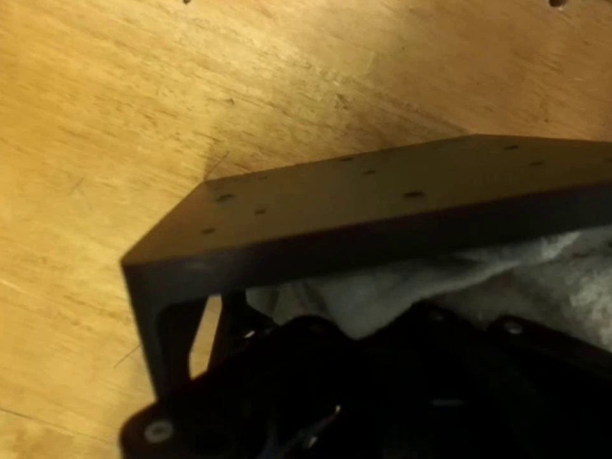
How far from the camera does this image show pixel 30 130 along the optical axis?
0.213 m

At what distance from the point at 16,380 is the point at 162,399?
0.641 feet

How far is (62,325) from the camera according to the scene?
0.769 ft

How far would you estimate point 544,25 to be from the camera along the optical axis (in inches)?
8.64

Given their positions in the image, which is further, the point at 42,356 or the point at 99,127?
the point at 42,356

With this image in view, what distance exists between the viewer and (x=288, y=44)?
0.698 ft

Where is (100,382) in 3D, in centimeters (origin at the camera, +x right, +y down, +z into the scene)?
(-10.8, 8.0, 24.3)

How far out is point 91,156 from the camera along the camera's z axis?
0.217 meters

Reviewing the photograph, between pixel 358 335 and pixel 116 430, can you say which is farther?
pixel 116 430

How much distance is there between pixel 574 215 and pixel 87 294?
0.216 metres

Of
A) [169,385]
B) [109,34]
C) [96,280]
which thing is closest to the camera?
[169,385]

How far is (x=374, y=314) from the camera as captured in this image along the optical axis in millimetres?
124

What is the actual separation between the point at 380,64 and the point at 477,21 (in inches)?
1.89

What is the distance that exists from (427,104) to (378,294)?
5.20 inches

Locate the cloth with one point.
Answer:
[563,281]

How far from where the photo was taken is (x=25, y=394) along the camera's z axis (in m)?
0.242

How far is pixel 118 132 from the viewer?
0.707ft

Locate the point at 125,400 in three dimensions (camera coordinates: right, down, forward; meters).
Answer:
(-0.096, 0.091, 0.247)
